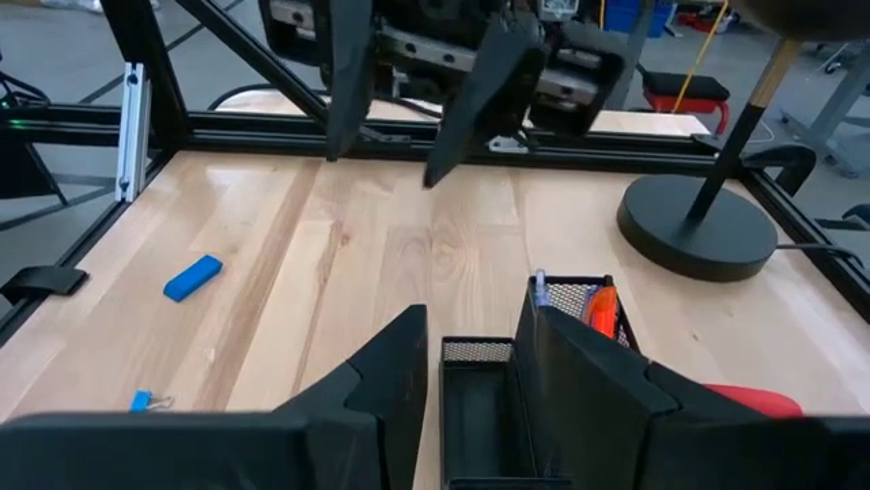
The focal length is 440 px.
Q: In the camera image, the small blue block near column 193, row 276 is present on which side of the orange pen near column 600, row 305: right or left? Format: JSON
A: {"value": "left"}
Q: To find the orange pen near column 600, row 305 in a copy of this photo rotated 180 degrees, should you look on the left or right? Format: JSON
A: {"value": "left"}
Q: With x growing to the right, is centre_x minus the small blue block near column 193, row 276's x greater than zero? Format: JSON
A: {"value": "yes"}
